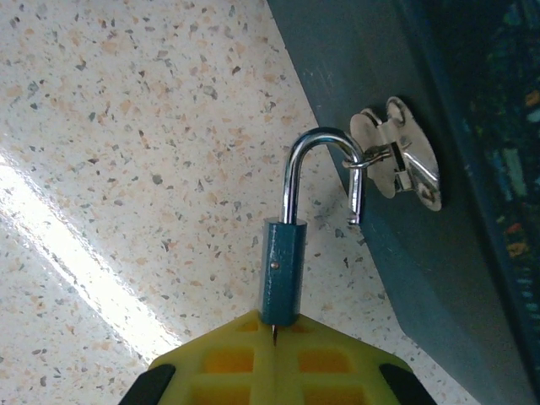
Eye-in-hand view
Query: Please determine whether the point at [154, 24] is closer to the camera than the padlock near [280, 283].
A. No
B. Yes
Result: A
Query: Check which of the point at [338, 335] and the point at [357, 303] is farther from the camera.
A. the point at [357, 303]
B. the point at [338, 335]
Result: A
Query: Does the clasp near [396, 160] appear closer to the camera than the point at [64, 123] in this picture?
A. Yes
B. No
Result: A
